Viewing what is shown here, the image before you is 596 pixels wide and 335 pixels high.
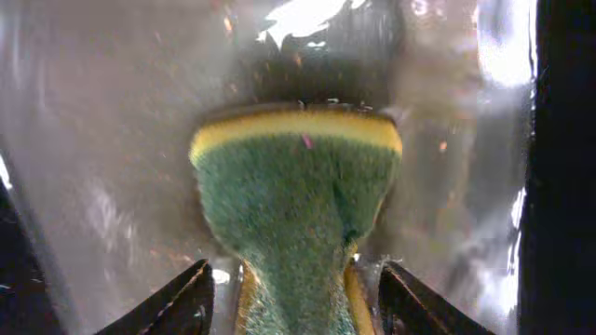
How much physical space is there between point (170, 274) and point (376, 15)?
0.112 metres

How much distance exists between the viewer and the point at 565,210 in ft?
0.296

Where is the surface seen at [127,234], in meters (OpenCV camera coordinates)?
(-0.060, 0.024, 0.107)

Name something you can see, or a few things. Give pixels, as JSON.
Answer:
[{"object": "sponge", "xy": [298, 195]}]

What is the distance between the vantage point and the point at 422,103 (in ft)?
0.310

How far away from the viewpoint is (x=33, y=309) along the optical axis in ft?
0.350

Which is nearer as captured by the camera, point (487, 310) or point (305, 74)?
point (305, 74)

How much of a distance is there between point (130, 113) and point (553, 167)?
0.132m

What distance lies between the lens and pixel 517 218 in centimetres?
10.3

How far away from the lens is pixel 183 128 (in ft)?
0.319

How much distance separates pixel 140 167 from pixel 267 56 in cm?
5.6

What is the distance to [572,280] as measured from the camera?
9.3cm

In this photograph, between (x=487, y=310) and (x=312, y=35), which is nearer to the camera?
(x=312, y=35)

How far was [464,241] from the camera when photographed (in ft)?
0.351

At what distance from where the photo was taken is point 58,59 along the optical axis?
0.300 feet

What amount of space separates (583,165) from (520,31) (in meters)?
0.042

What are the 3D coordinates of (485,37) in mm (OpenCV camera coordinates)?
(57, -38, 89)
